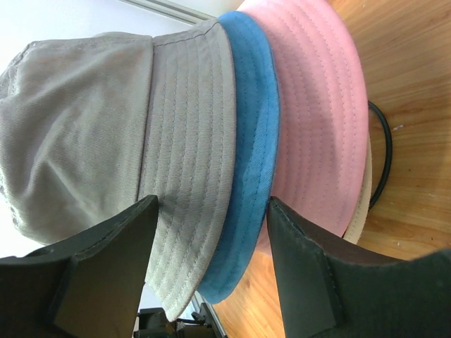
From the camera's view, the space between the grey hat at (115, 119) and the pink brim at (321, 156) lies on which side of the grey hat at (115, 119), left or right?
Right
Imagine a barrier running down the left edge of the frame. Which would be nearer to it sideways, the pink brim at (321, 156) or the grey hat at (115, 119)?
The grey hat
